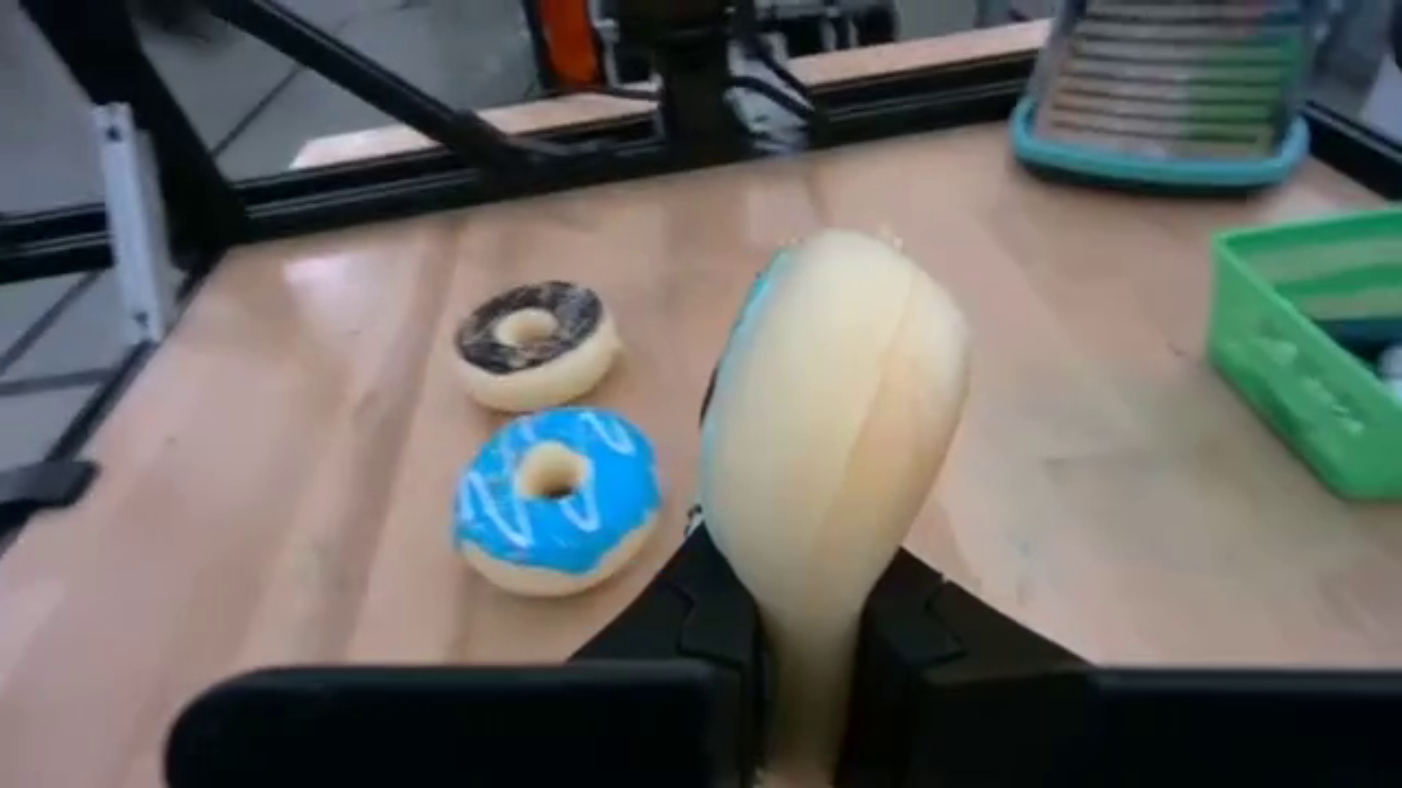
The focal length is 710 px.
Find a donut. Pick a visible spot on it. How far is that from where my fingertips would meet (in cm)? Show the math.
Where the fingertips would meet: pixel (773, 517), depth ≈ 10.9 cm
Donut: pixel (557, 484), depth ≈ 28.6 cm
Forward = object depth - fingertip depth = 28.6 - 10.9 = 17.7 cm
Right of the fingertips ≈ -7.0 cm
Down from the fingertips ≈ 1.7 cm
Distance = √(forward² + right² + down²) = √(17.7² + (-7.0)² + 1.7²) = 19.1 cm
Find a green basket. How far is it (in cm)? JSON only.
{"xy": [1306, 272], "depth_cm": 29.9}
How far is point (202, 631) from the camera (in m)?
0.280
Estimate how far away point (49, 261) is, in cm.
51.3
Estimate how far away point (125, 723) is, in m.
0.256
